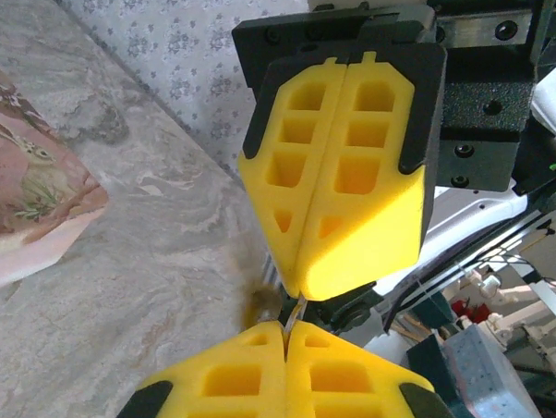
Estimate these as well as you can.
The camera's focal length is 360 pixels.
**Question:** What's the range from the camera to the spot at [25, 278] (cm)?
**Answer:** The camera is 28.9cm from the spot at [25, 278].

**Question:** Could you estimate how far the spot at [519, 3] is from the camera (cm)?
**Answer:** It's 9.3cm away.

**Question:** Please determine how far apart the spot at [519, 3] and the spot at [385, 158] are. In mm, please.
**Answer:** ~60mm

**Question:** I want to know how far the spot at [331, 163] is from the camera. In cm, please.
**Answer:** Roughly 8.1cm.

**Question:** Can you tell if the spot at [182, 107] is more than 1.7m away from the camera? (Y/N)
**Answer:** N

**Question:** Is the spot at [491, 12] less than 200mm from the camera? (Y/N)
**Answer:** Y

